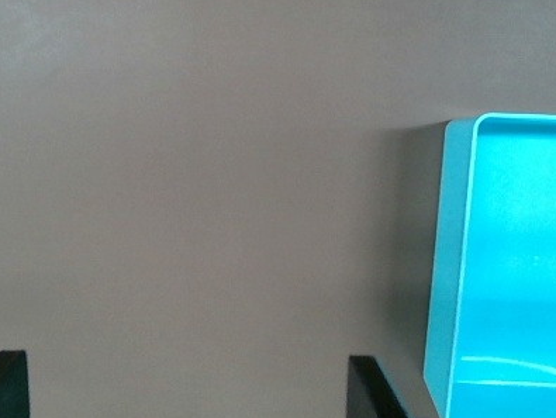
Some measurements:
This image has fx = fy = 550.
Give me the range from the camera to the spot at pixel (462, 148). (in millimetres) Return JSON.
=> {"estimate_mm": 536}
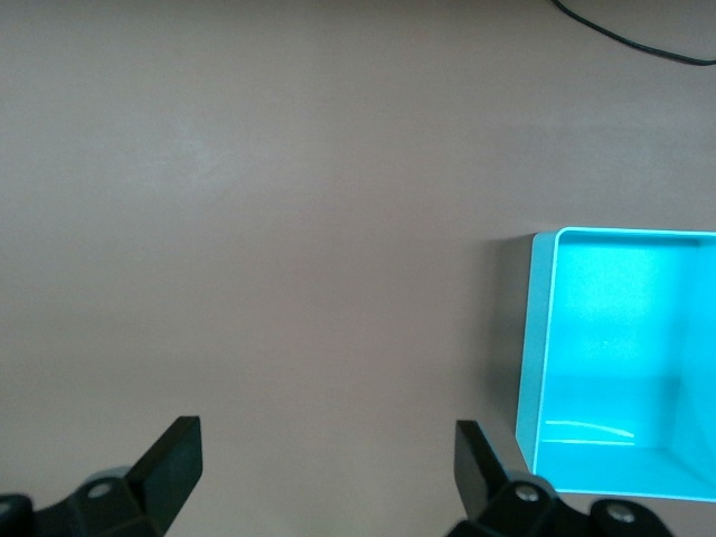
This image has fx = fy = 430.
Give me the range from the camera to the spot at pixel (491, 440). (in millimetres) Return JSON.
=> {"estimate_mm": 623}
